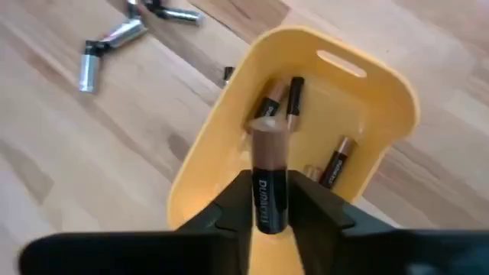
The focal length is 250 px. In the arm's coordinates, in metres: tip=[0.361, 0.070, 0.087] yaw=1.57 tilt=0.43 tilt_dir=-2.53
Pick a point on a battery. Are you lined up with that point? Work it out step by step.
Battery: at (269, 177)
Going straight down, the gripper lands at: (273, 180)
Error right in the picture: about 0.002 m
Error up in the picture: about 0.005 m
Picture right, in the arm's axes = (cos(yaw), sin(yaw)) = (cos(1.57), sin(1.57)) = (0.001, 1.000)
Picture up, in the arm's axes = (-sin(yaw), cos(yaw)) = (-1.000, 0.001)
Move = error right * picture right + error up * picture up = 0.002 * (0.001, 1.000) + 0.005 * (-1.000, 0.001) = (-0.005, 0.002) m
New position = tip + move = (0.361, 0.070) + (-0.005, 0.002) = (0.356, 0.072) m
Length of the move = sqrt((-0.005)^2 + 0.002^2) = 0.005 m
Lined up (within 0.02 m)? 0.005 < 0.02, so yes
